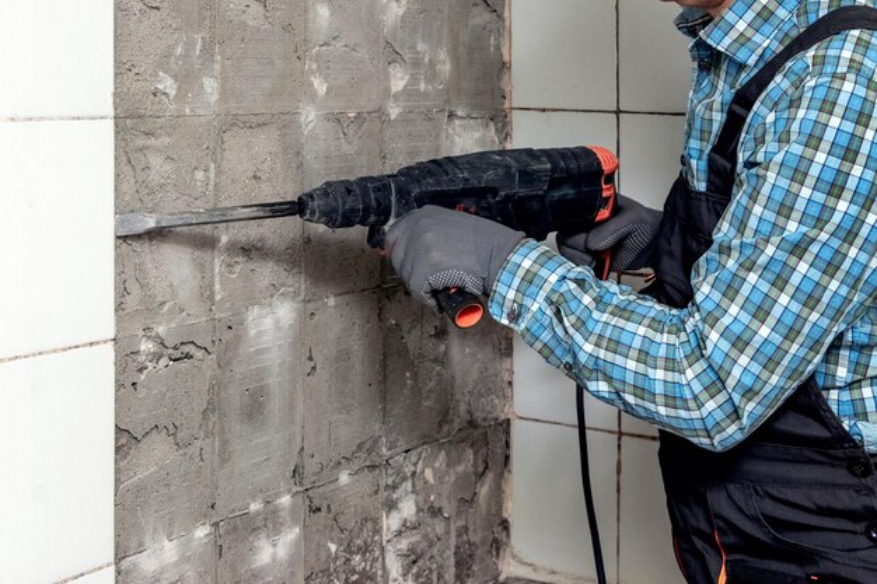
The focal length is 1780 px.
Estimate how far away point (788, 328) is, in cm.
170.4
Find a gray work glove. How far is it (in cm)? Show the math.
Location: (449, 251)
Edge pixels: (387, 249), (512, 251)
Size in the image = √((512 - 387)² + (251 - 249)²) = 125 px
Actual size ≈ 13.0 cm
Distance = focal length × actual size / size in the image = 1780 × 13.0 / 125 = 185.1 cm
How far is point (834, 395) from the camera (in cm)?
179.2
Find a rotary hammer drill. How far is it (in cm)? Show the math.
Location: (444, 185)
Edge pixels: (116, 223), (612, 189)
Size in the image = √((612 - 116)² + (223 - 189)²) = 497 px
Actual size ≈ 55.7 cm
Distance = focal length × actual size / size in the image = 1780 × 55.7 / 497 = 199.5 cm
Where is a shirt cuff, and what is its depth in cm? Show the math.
Location: (526, 283)
Edge pixels: (499, 322), (548, 248)
Size in the image = √((548 - 499)² + (322 - 248)²) = 89 px
Actual size ≈ 9.1 cm
Distance = focal length × actual size / size in the image = 1780 × 9.1 / 89 = 182.0 cm
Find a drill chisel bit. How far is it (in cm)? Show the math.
Location: (201, 217)
Edge pixels: (116, 226), (297, 207)
Size in the image = √((297 - 116)² + (226 - 207)²) = 182 px
Actual size ≈ 20.3 cm
Distance = focal length × actual size / size in the image = 1780 × 20.3 / 182 = 198.5 cm
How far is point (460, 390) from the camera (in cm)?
255.2
